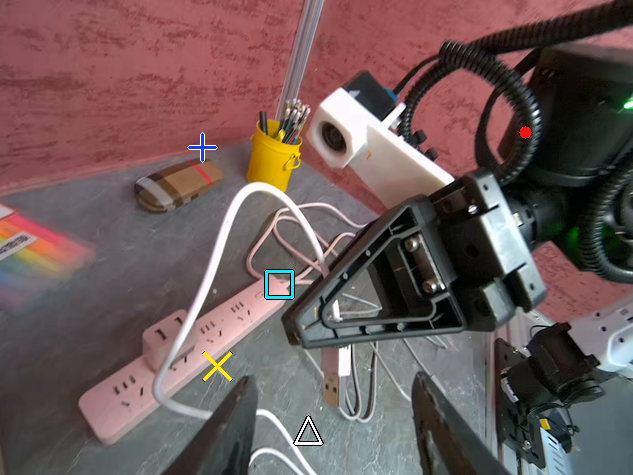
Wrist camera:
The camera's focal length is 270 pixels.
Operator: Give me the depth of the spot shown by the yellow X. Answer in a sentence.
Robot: That's 0.320 m.
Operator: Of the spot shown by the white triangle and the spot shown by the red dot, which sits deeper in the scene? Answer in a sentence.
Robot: The spot shown by the white triangle, it's more distant.
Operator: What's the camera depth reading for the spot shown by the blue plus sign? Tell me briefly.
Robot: Depth: 0.646 m.
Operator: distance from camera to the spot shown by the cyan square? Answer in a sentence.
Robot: The camera is 0.400 m from the spot shown by the cyan square.
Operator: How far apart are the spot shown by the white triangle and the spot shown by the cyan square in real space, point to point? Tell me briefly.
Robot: approx 0.175 m
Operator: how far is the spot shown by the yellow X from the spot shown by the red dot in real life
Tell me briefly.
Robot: Somewhere around 0.348 m.
